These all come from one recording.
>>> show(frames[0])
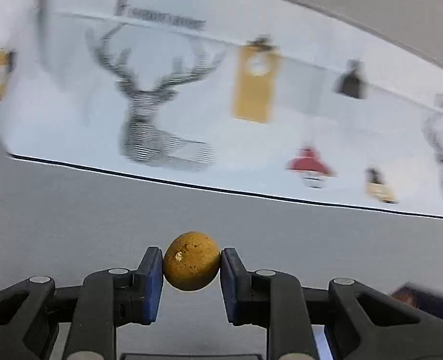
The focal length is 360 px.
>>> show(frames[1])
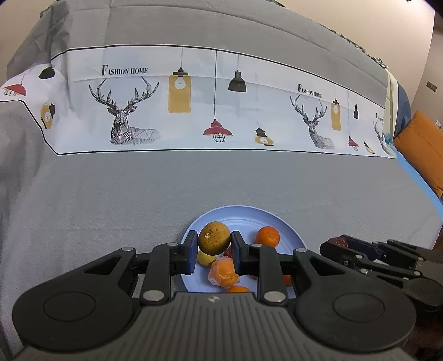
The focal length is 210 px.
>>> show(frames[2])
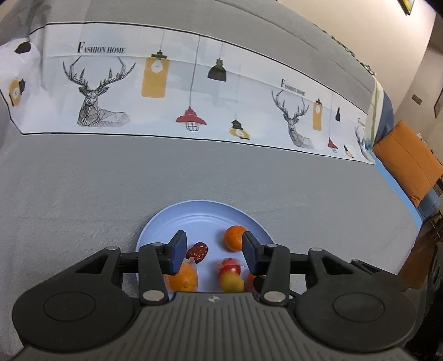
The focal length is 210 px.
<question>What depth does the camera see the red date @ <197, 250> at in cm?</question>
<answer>Looks like 25.1cm.</answer>
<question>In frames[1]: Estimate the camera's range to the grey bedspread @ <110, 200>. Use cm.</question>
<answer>Maybe 32.4cm.</answer>
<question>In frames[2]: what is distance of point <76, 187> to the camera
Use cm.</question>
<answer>26.8cm from the camera.</answer>
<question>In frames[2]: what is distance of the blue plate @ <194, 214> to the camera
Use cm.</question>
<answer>It's 29.9cm away.</answer>
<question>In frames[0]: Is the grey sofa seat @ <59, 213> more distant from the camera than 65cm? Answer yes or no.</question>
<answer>No</answer>
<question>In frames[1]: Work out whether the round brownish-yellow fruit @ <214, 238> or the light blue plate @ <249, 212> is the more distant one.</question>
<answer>The light blue plate lies farther out.</answer>
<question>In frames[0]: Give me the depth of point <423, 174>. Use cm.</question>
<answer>About 63.4cm from the camera.</answer>
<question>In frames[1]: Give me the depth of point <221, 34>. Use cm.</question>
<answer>Close to 48.4cm.</answer>
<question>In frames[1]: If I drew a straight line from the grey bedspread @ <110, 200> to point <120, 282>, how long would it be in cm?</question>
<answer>Just about 29.6cm.</answer>
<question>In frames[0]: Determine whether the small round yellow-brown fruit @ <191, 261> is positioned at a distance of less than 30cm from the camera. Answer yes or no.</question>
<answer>Yes</answer>
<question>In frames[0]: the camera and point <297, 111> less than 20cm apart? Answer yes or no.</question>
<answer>No</answer>
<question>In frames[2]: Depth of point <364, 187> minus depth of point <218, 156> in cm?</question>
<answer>Just about 20.1cm.</answer>
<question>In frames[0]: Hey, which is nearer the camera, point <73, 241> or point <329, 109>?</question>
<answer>Closer: point <73, 241></answer>
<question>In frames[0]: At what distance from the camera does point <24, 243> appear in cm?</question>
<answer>28.8cm, roughly.</answer>
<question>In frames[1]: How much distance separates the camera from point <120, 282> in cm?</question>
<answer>It's about 6.6cm away.</answer>
